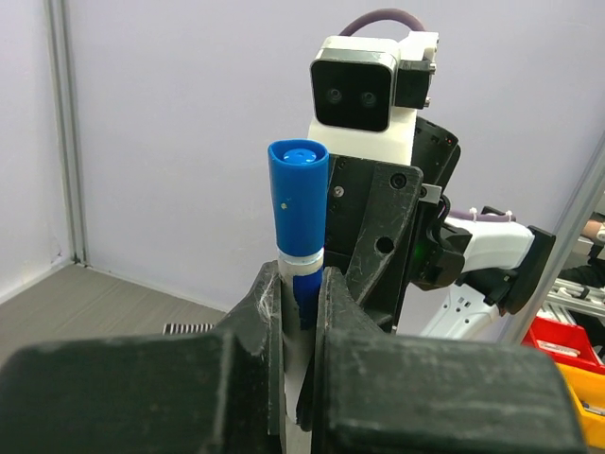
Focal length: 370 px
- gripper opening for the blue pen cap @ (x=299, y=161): 1.4 centimetres.
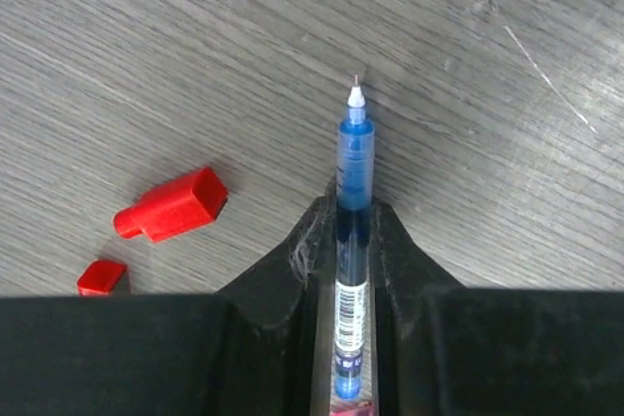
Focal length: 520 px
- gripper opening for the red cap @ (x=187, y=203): 1.5 centimetres.
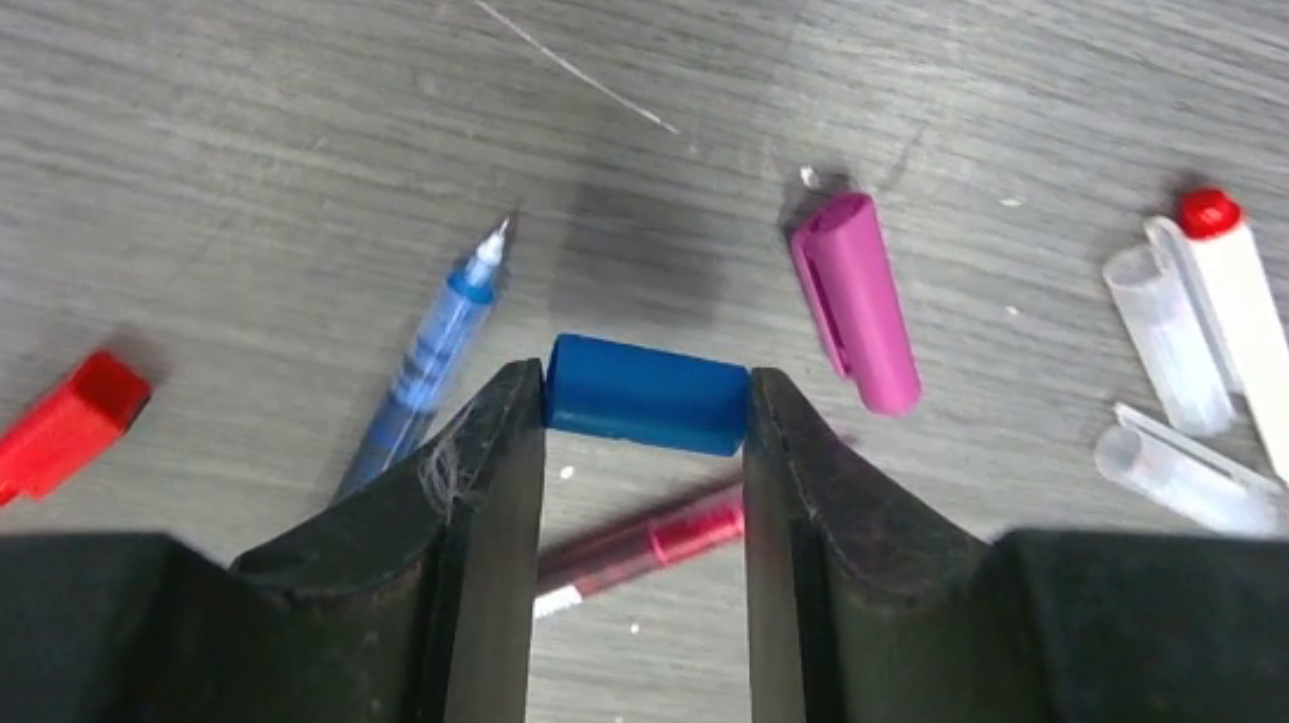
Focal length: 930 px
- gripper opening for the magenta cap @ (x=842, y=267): 1.4 centimetres.
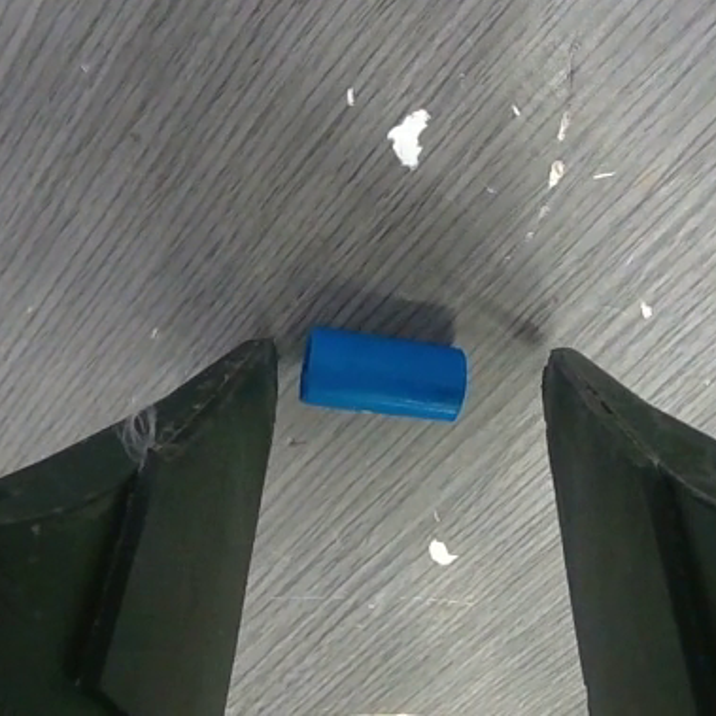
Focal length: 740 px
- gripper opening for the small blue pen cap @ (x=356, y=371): 1.4 centimetres.
